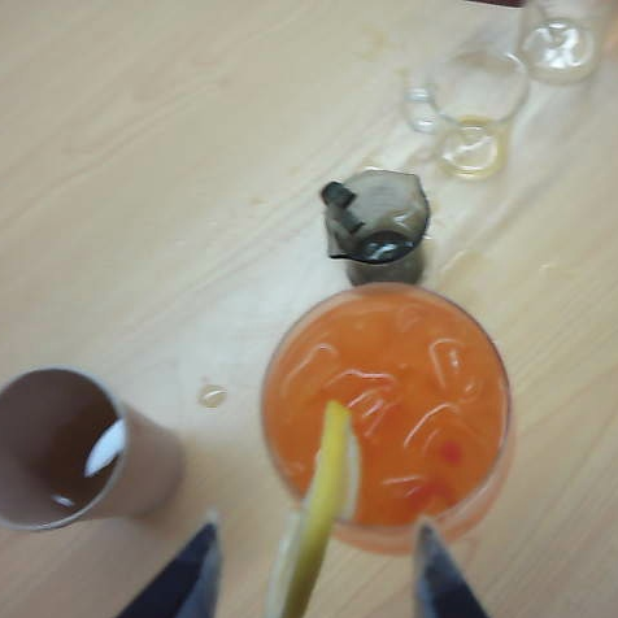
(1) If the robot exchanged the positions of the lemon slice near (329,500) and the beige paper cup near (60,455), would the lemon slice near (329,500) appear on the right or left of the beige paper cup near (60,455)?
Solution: left
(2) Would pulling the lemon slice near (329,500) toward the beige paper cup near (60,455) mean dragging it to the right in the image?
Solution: no
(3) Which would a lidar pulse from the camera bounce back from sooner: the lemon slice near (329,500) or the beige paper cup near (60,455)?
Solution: the lemon slice
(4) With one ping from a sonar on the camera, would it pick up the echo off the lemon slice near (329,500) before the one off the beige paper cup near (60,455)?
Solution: yes
